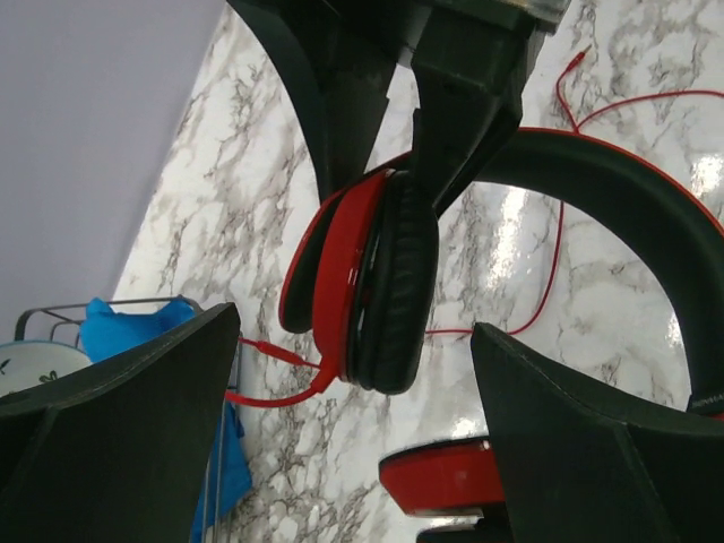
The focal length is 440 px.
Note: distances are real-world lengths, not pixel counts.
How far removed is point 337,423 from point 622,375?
26.8 cm

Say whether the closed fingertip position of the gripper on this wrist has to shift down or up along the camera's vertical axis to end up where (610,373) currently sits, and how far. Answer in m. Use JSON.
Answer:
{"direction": "down", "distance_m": 0.065}

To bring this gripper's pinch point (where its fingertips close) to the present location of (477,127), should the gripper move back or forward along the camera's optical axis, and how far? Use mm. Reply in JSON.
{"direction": "back", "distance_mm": 31}

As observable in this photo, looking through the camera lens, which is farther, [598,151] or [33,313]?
[33,313]

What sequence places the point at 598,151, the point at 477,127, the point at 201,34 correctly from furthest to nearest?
1. the point at 201,34
2. the point at 598,151
3. the point at 477,127

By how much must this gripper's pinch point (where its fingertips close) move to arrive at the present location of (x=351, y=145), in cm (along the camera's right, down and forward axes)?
(0.1, -7.2, 2.9)

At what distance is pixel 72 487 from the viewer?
0.07 metres

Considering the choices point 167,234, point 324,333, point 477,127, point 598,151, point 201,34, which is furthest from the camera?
point 201,34

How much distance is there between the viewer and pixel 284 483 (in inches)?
17.89

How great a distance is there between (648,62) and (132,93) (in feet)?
1.96

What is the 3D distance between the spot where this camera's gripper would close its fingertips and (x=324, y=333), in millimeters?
8

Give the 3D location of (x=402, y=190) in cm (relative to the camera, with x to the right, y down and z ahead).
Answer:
(1.3, -3.0, 15.2)

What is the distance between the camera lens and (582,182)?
213mm

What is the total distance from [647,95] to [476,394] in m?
0.33

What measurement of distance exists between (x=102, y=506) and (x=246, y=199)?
50.6 cm

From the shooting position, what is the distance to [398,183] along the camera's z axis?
0.506 feet

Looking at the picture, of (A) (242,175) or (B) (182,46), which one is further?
(B) (182,46)

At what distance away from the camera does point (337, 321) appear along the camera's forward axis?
0.14 metres

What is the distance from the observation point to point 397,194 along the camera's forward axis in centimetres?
15.0

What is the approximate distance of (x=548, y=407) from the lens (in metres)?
0.09

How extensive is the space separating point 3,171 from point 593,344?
60.9cm

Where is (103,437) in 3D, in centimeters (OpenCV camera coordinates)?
(-5.0, 3.1, 8.4)

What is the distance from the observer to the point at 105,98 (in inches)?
21.15

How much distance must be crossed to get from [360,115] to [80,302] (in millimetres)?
546

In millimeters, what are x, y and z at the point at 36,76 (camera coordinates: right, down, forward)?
(-350, -214, 467)

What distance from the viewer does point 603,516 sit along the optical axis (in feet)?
0.23

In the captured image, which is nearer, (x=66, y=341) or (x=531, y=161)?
(x=531, y=161)
